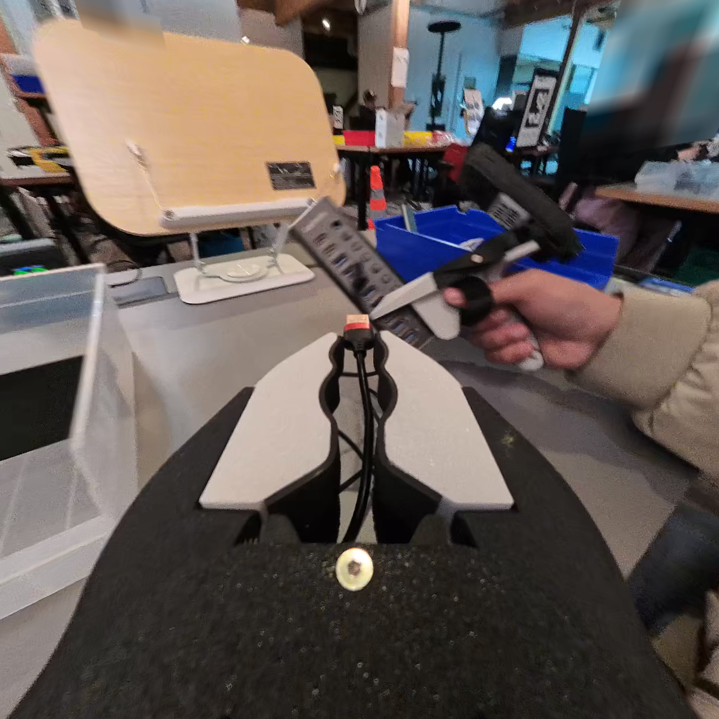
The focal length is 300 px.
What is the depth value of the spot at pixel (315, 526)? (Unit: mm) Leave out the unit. 203
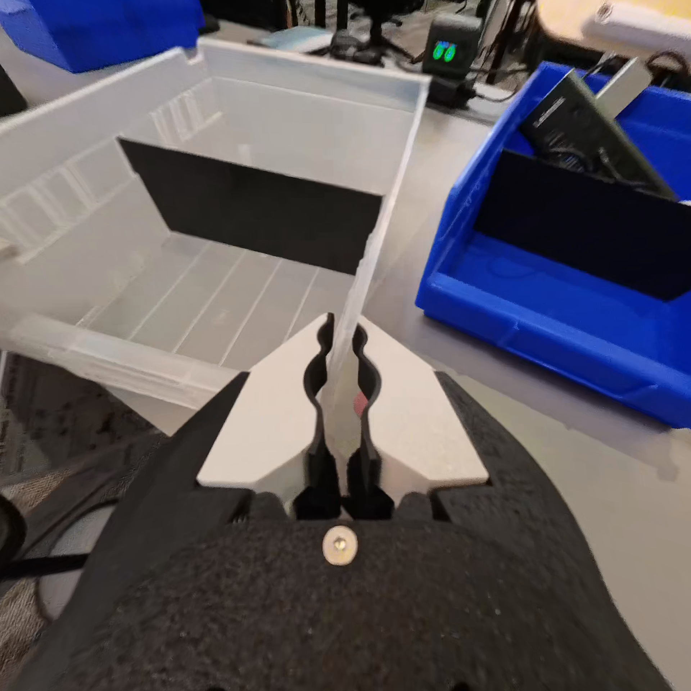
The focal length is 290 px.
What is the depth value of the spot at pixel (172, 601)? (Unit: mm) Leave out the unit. 43
